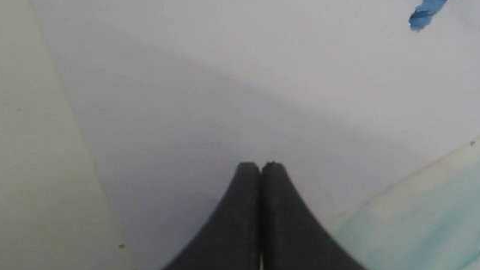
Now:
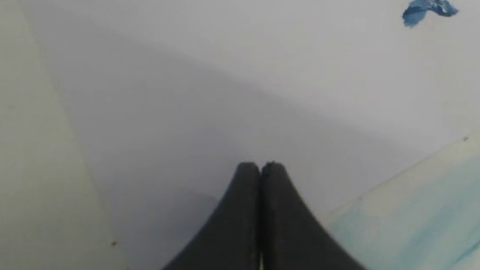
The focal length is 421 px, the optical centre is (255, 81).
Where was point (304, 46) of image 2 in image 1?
[311, 50]
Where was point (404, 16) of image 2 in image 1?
[410, 20]
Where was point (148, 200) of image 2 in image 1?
[155, 203]
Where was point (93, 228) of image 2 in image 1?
[101, 230]
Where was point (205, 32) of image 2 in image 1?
[213, 35]
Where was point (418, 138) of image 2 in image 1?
[425, 142]
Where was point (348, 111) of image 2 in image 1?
[355, 115]
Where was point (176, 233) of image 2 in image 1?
[183, 235]
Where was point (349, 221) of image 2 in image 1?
[356, 225]
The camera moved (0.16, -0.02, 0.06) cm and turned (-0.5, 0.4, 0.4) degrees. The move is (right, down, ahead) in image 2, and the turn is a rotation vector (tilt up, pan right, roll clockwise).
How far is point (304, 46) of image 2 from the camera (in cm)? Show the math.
Same point in image 1: (311, 50)
Lens distortion: small
Corrected for the turn = (311, 50) rotated by (0.5, -0.4, -0.4) degrees = (308, 46)
Shift in x = 308 - 304 = 4 px, too small to triangulate
Depth ≈ 15.5 cm
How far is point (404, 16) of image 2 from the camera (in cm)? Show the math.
Same point in image 1: (410, 20)
Lens distortion: small
Corrected for the turn = (410, 20) rotated by (0.5, -0.4, -0.4) degrees = (406, 15)
Shift in x = 406 - 404 = 2 px, too small to triangulate
Depth ≈ 17.1 cm
